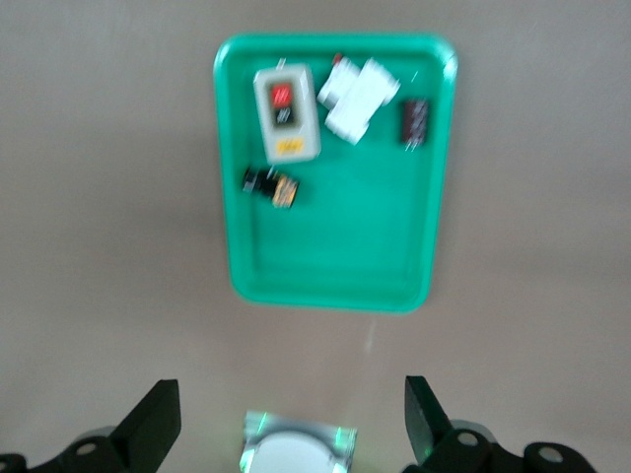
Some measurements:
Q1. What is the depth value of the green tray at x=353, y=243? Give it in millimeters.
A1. Around 508 millimeters.

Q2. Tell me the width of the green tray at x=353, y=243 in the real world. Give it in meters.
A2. Around 0.261 meters.

